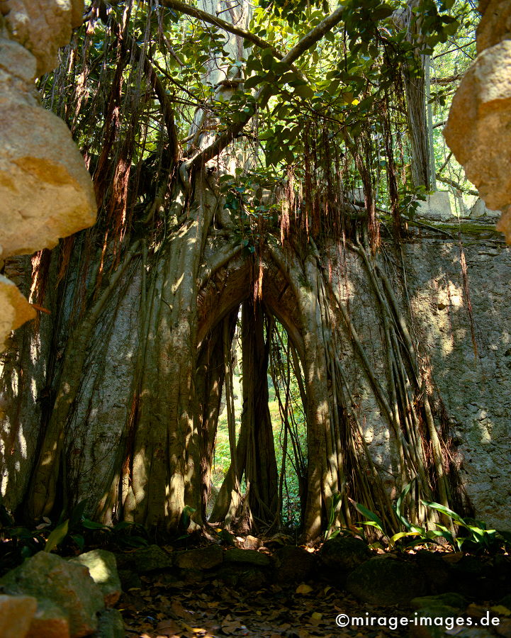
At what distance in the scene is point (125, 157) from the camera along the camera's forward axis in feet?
11.0

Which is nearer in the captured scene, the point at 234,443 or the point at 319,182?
the point at 319,182

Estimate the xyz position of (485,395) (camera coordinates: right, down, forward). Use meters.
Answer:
(1.81, 0.61, 4.14)

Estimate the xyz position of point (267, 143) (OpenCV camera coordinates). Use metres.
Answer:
(0.09, -1.33, 3.98)

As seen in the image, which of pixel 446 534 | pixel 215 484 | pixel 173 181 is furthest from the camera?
pixel 215 484

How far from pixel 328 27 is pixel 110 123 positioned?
167 centimetres

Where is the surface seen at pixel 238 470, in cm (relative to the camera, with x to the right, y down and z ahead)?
(-17, 147, 512)

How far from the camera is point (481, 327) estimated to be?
14.4 feet

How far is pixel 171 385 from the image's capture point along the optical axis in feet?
12.9

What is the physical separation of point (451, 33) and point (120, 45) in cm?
205

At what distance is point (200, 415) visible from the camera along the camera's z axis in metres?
4.99

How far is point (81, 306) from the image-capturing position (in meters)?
4.12

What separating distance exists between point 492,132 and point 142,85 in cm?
264

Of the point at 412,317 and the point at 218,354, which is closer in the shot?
the point at 412,317

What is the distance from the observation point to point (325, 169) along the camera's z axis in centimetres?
375

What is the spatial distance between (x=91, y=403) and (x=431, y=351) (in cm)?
273

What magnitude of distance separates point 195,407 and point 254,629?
2.48m

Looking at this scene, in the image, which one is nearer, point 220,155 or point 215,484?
point 220,155

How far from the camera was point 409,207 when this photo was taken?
4621 millimetres

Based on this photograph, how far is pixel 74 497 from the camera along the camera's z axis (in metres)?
3.66

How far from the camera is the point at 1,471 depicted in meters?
3.54

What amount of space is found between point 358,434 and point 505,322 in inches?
63.9

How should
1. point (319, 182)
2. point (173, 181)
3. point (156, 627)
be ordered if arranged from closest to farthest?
point (156, 627), point (319, 182), point (173, 181)
